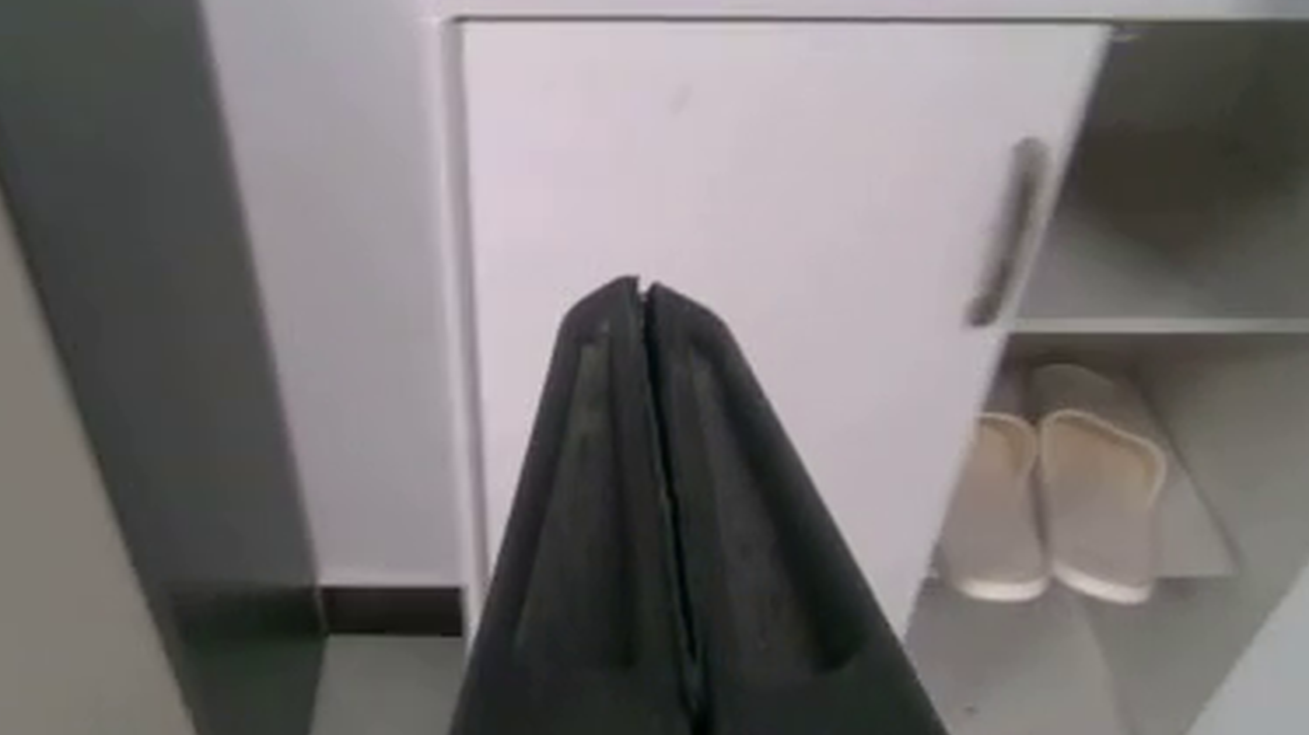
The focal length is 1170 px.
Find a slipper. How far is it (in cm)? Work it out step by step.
Pixel: (1100, 474)
Edge pixels: (1040, 489), (1162, 477)
Apparent size = √((1162 − 1040)² + (489 − 477)²) = 123 px
Actual size ≈ 8.1 cm
Distance = focal length × actual size ÷ apparent size = 1170 × 8.1 ÷ 123 = 77.0 cm
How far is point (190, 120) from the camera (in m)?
0.685
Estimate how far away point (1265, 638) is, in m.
0.677
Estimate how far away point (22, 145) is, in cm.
47.4
